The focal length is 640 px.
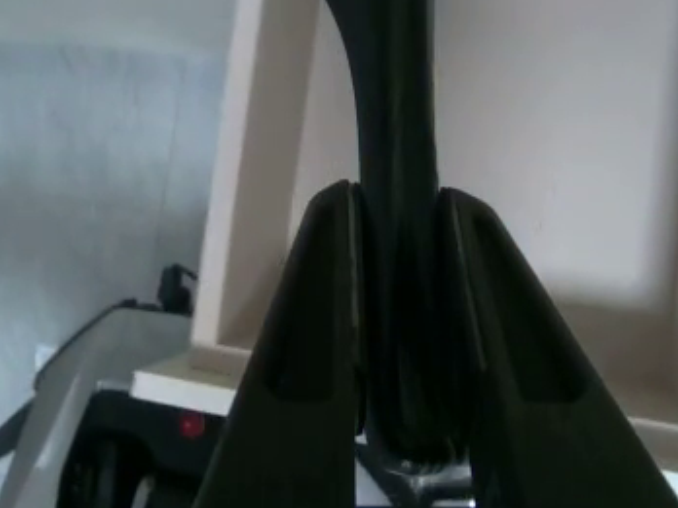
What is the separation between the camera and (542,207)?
0.555m

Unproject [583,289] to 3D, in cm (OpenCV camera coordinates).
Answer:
(21.2, 3.0, 54.6)

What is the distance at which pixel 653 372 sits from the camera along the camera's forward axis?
0.532 metres

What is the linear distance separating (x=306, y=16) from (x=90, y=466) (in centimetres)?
56.2

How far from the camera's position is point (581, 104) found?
55.0cm

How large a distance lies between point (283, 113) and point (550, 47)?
24.7cm

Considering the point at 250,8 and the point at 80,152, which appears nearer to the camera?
the point at 250,8

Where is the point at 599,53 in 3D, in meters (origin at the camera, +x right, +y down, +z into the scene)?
(0.229, -0.176, 0.546)

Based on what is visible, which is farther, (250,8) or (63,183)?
(63,183)

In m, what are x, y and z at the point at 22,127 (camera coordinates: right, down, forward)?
(-0.552, -0.221, 1.113)

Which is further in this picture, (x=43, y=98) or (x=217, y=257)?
(x=43, y=98)

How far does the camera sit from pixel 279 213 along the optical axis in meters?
0.535

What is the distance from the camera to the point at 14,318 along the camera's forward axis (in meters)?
1.125

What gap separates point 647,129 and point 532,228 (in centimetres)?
13.0

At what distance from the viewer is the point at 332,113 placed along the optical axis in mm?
559

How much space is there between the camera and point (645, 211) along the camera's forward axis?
539mm

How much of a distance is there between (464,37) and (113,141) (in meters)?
0.700

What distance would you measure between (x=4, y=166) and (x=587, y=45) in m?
0.988

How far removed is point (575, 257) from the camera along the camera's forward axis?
1.805 feet

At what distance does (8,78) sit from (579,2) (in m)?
0.980

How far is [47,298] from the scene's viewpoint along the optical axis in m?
1.107
